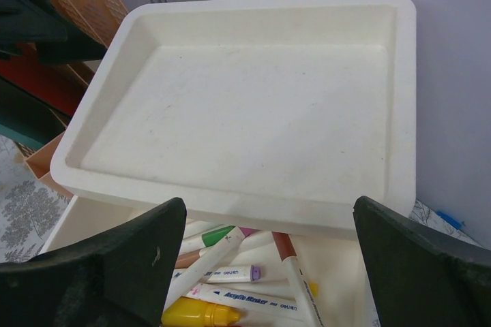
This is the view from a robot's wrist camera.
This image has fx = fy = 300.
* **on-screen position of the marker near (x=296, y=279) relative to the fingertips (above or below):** below
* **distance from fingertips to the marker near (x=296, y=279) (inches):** 3.9
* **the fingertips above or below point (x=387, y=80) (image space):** below
